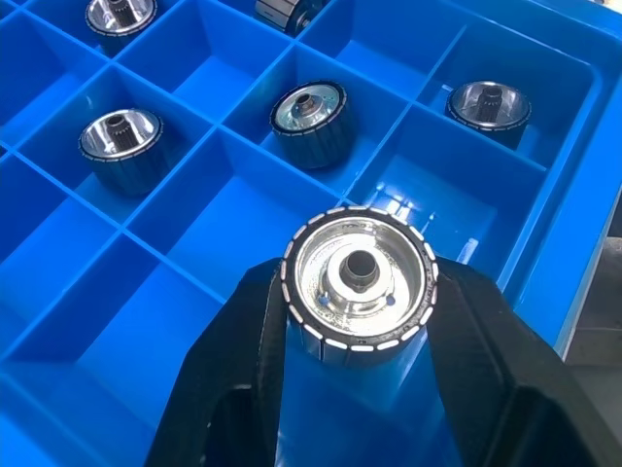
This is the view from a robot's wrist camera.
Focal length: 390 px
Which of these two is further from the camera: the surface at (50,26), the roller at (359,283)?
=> The surface at (50,26)
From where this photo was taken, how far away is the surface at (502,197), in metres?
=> 0.151 m
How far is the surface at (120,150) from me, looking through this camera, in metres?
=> 0.147 m
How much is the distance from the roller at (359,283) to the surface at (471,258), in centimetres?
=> 7.9 cm
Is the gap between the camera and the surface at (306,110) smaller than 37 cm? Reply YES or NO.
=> YES
